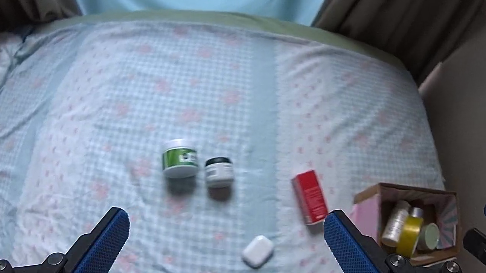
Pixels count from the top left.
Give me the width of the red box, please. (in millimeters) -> In reality, the red box is 54 mm wide.
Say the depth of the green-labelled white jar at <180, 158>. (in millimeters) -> The image puts the green-labelled white jar at <180, 158> at a depth of 408 mm.
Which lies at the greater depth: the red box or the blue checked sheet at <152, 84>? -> Between the blue checked sheet and the red box, the one that lies farther from the camera is the blue checked sheet.
